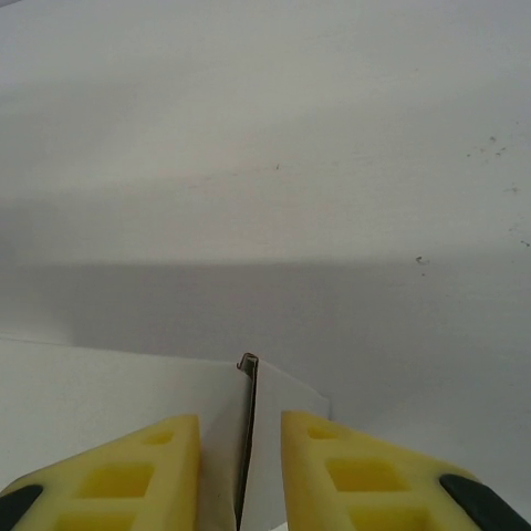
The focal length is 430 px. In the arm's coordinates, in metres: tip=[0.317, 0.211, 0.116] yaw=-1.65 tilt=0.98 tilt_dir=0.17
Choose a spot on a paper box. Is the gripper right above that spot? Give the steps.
Paper box: pixel (40, 398)
Where the gripper would land: (240, 431)
Offset right in the image ~ -0.064 m
Offset up in the image ~ 0.012 m
Image right, in the arm's axes = (cos(yaw), sin(yaw)) = (cos(-1.65), sin(-1.65)) = (-0.079, -0.997)
Image up, in the arm's axes = (-sin(yaw), cos(yaw)) = (0.997, -0.079)
Move = offset right * image right + offset up * image up = -0.064 * (-0.079, -0.997) + 0.012 * (0.997, -0.079) = (0.017, 0.063) m
Target = tip + move = (0.317, 0.211) + (0.017, 0.063) = (0.334, 0.274) m
Distance to move = sqrt(0.017**2 + 0.063**2) = 0.065 m
Lined up (within 0.02 m)? 0.065 >= 0.02, so no
